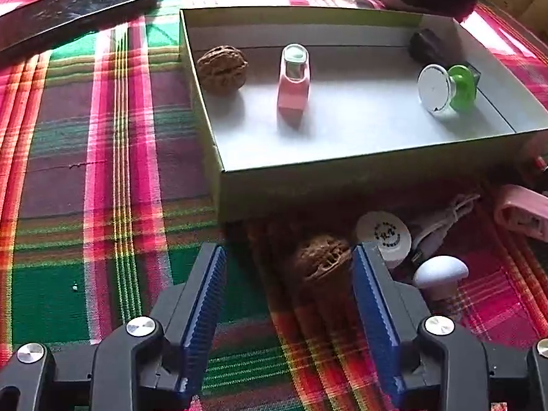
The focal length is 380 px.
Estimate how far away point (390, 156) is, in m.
0.173
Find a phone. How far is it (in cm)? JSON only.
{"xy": [67, 14], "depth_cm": 26.0}
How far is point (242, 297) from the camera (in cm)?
15.2
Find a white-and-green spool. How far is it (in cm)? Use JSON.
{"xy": [443, 89], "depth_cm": 24.3}
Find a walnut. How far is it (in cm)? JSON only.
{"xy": [221, 68], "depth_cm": 21.7}
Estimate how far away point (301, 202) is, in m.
0.176
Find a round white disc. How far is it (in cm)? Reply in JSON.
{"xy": [384, 231], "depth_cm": 16.4}
